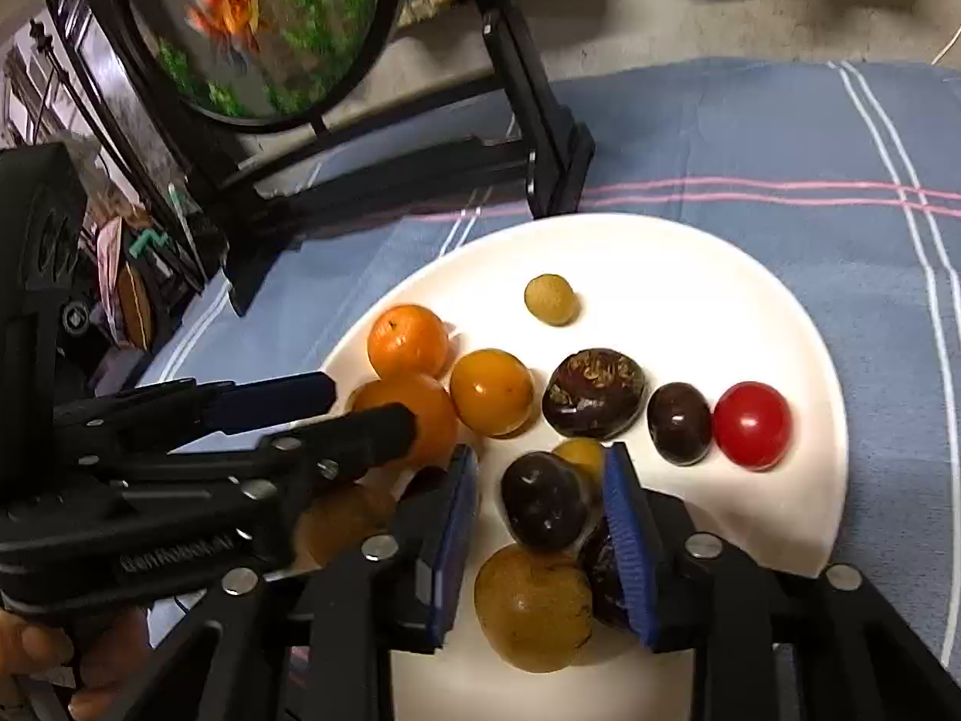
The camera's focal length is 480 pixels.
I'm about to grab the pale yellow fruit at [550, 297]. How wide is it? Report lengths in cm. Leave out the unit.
2.9
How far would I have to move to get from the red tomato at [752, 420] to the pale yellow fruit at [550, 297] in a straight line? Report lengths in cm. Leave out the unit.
11.9
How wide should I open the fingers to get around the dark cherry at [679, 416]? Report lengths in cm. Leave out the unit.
2.3
